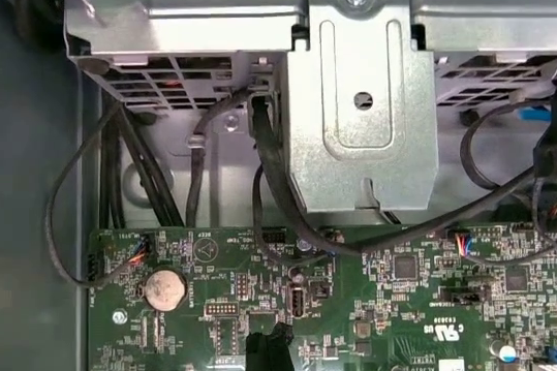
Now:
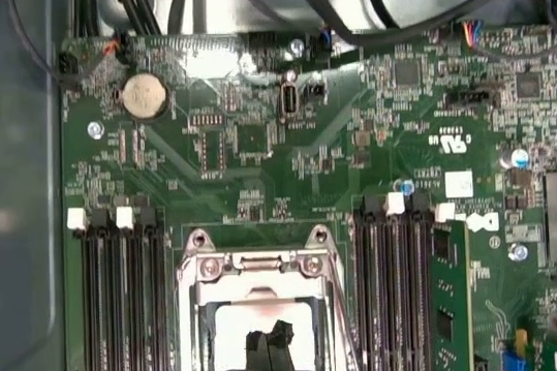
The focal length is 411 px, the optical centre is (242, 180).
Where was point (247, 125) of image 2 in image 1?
[258, 314]
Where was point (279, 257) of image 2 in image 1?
out of view
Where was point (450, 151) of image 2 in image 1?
[443, 339]
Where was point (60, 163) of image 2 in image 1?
[86, 345]
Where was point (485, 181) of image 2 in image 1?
[475, 368]
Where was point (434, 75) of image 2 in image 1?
[430, 269]
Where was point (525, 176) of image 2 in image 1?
[512, 367]
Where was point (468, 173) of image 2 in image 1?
[460, 360]
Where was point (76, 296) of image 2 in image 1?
out of view
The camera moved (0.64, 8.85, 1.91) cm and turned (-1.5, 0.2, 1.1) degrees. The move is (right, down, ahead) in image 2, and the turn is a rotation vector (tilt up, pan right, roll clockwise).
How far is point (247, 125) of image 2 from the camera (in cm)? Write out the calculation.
Match in image 1: (258, 314)
Lens distortion: small
Corrected for the turn = (258, 314) rotated by (1.5, -0.2, -1.1) degrees = (259, 302)
Shift in y = 302 - 125 = 177 px
Pixels from centre = 302 - 180 = 122 px
Depth = (focal length * move down - pixels from centre * move ahead) / shift = (411 * 8.85 - 122 * 1.91) / 177 = (3637.35 - 233.02) / 177 = 3404.33 / 177 = 19.2 cm
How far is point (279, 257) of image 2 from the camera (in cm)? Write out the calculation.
Match in image 1: out of view, so can't triangulate
Depth ≈ 18.5 cm
